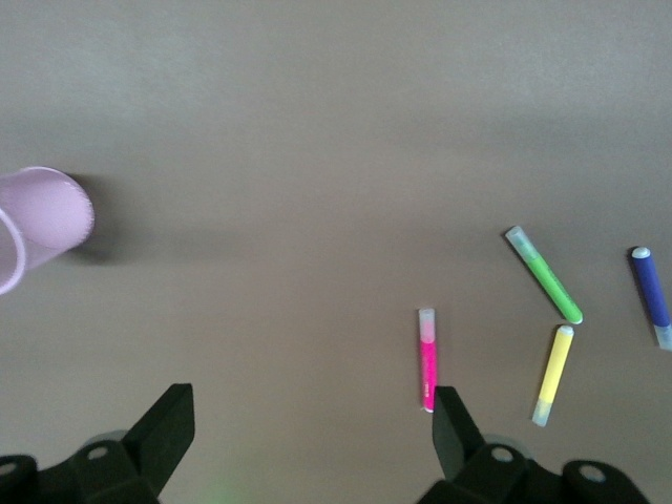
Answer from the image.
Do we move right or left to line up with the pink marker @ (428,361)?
right
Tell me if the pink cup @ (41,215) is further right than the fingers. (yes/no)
no
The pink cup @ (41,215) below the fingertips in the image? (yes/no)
No.
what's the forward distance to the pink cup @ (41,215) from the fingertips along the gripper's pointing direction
17.0 centimetres or so.
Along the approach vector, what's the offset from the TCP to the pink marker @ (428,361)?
Around 27.7 centimetres forward.
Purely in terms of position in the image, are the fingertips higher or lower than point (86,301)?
In the image, the fingertips appear lower than point (86,301).
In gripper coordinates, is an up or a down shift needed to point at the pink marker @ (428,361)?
It's down.
